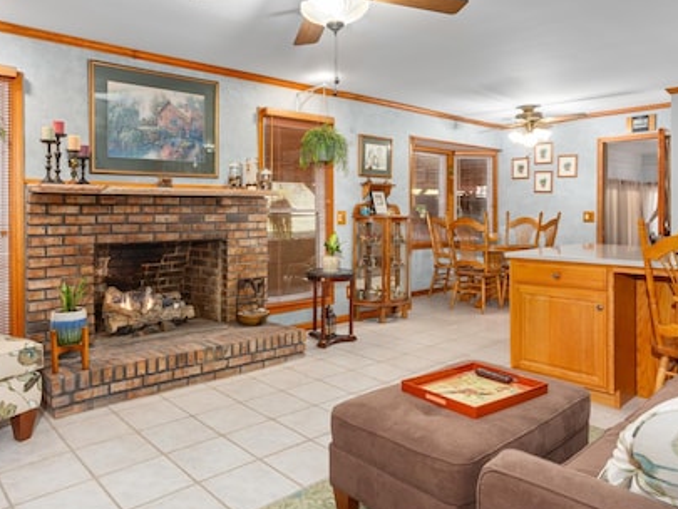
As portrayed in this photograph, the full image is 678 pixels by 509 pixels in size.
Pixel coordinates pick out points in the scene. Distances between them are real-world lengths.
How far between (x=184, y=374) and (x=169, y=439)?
80cm

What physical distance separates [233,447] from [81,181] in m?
1.99

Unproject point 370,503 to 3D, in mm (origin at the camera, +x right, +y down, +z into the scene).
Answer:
(99, 824, 1837)

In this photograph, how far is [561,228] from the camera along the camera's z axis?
7242mm

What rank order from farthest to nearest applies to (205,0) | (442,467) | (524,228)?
(524,228)
(205,0)
(442,467)

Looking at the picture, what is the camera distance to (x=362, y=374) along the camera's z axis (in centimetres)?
387

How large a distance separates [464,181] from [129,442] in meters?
5.94

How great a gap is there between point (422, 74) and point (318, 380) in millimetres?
2818

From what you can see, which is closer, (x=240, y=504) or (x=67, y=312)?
(x=240, y=504)

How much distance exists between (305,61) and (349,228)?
74.7 inches

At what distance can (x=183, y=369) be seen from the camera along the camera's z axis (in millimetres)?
3488

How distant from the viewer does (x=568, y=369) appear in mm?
3447

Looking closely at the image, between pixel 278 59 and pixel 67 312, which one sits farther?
pixel 278 59

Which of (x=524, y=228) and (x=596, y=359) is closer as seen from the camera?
(x=596, y=359)

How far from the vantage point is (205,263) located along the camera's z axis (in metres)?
4.45

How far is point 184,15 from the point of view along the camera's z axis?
312 centimetres

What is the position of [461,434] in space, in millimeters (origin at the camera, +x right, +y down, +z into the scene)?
(374, 556, 1727)

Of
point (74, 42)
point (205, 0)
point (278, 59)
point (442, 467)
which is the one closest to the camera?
point (442, 467)

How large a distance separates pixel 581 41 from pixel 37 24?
3.78 meters

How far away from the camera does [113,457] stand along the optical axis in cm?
252

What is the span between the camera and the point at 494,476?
3.95 ft

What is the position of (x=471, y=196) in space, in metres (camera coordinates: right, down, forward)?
(1.85, -0.83, 7.61)

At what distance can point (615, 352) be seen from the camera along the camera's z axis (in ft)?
10.7
